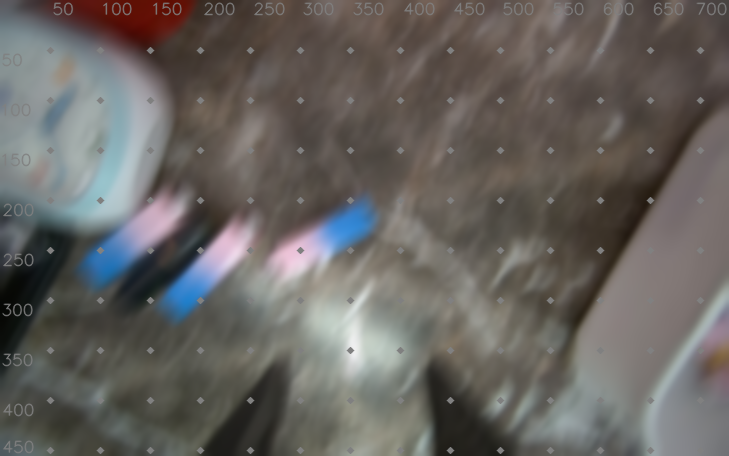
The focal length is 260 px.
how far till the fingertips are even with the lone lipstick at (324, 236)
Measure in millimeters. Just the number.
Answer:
82
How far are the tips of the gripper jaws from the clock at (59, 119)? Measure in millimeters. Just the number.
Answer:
192
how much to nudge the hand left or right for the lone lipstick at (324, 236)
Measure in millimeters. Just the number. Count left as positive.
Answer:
21
